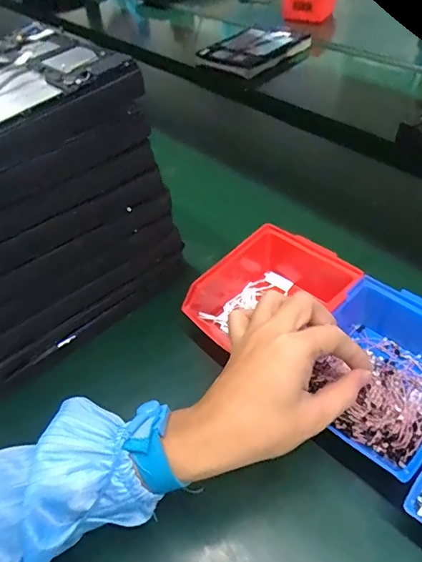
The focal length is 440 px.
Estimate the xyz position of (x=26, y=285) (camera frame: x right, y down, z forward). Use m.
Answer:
(-0.159, 0.004, 0.381)

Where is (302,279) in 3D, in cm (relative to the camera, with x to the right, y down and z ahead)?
(10.2, -0.2, 49.3)

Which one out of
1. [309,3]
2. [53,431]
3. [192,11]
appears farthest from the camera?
[192,11]

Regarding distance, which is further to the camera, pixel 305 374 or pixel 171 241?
pixel 171 241

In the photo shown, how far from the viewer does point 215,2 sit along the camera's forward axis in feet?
4.849

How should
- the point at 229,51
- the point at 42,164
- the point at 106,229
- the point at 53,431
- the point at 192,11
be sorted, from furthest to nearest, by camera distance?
the point at 192,11 → the point at 229,51 → the point at 106,229 → the point at 42,164 → the point at 53,431

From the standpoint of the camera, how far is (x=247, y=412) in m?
0.281

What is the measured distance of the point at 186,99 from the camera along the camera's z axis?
0.746 metres

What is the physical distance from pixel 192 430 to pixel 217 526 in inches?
4.15

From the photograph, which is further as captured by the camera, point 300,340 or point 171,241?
point 171,241

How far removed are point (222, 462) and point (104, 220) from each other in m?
0.228

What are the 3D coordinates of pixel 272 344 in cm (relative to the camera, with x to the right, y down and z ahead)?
(4.1, 4.3, 29.5)

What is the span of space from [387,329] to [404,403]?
7.9 cm

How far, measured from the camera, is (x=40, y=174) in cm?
32.8

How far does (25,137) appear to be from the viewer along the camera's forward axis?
310mm

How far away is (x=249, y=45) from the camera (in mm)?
963

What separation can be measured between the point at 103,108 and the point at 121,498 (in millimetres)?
279

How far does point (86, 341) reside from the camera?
18.05 inches

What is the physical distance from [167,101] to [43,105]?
0.431 metres

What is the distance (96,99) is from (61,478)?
26.7 cm

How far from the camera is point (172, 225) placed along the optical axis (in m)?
0.459

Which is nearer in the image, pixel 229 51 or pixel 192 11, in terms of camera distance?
pixel 229 51

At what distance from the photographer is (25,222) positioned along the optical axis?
1.133 ft
